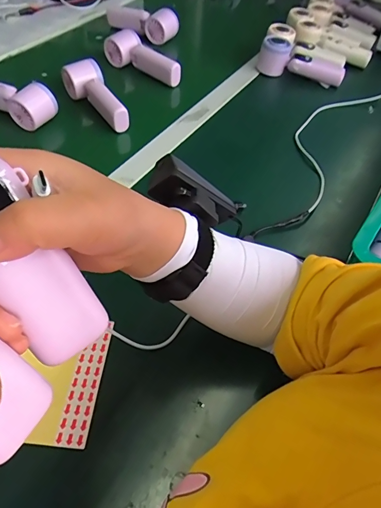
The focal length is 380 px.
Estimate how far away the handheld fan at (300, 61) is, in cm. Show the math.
Edge pixels: (259, 52), (345, 74)
Actual span ≈ 17.8 cm
Span in pixels = √((345 - 259)² + (74 - 52)²) = 89 px
Distance = focal length · actual span / span in pixels = 380 · 17.8 / 89 = 76.0 cm
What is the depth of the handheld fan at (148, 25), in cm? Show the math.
Edge pixels: (108, 22), (179, 22)
Actual span ≈ 16.0 cm
Span in pixels = 179 - 108 = 71 px
Distance = focal length · actual span / span in pixels = 380 · 16.0 / 71 = 85.6 cm
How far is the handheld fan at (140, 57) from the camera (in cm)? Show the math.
Edge pixels: (104, 41), (180, 69)
Actual span ≈ 15.7 cm
Span in pixels = √((180 - 104)² + (69 - 41)²) = 81 px
Distance = focal length · actual span / span in pixels = 380 · 15.7 / 81 = 73.7 cm
